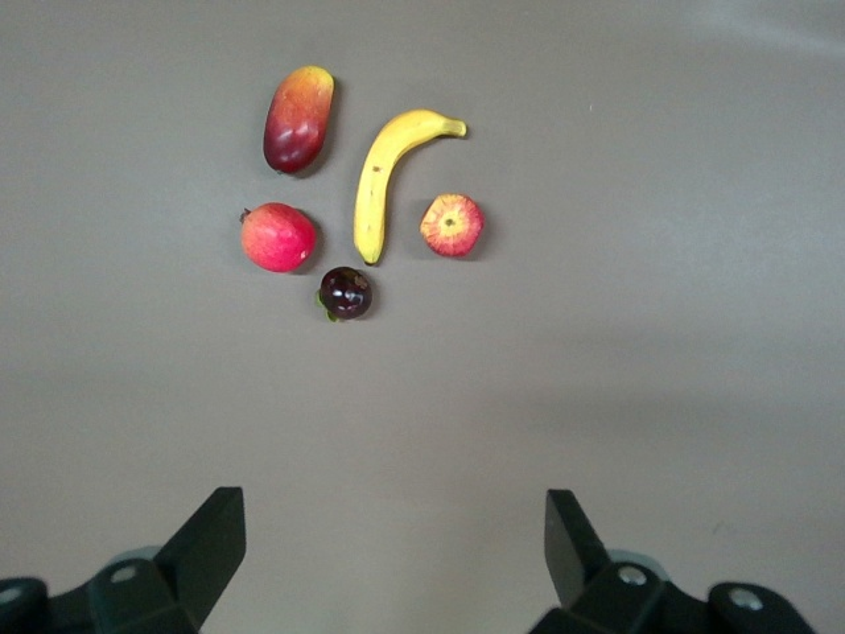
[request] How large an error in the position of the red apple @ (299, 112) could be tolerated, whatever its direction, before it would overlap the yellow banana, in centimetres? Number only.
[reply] 5
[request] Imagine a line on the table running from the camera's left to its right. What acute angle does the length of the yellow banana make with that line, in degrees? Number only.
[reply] 55
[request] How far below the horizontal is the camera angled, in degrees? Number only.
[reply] 83
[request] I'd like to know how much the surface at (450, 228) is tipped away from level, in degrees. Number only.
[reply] 4
